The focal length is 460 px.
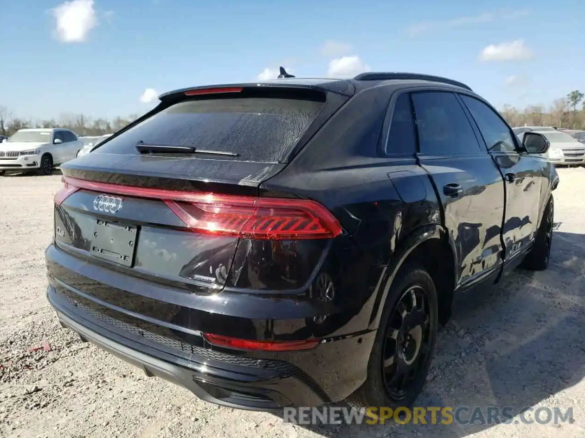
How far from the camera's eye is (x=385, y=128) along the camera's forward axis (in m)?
2.42

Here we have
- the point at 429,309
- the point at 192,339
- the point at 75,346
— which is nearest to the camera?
the point at 192,339

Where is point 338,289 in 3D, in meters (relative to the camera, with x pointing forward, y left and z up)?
(1.83, -0.19, -0.28)

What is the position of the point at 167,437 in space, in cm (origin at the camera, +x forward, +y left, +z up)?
(226, 62, -108)

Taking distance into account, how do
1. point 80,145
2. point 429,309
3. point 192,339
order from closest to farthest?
point 192,339 → point 429,309 → point 80,145

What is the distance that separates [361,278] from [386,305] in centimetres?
31

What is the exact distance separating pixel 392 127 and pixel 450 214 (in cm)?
63

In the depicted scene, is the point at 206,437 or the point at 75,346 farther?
the point at 75,346

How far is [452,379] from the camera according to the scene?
286cm

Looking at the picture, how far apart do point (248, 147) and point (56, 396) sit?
183cm

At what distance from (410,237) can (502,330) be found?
1886 mm

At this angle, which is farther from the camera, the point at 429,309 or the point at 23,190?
the point at 23,190

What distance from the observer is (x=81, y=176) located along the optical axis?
91.6 inches

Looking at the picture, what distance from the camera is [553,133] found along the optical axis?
20.1m

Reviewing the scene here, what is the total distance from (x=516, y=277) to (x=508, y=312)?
1.04m

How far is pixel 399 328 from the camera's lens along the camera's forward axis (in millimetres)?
2382

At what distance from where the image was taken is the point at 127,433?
2286mm

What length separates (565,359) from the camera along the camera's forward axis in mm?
3153

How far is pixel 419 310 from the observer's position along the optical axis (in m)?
2.55

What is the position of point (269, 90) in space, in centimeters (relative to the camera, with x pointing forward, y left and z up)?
(234, 12, 66)

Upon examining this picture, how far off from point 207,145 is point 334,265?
84 centimetres

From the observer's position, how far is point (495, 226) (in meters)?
3.37

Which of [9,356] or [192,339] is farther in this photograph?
[9,356]
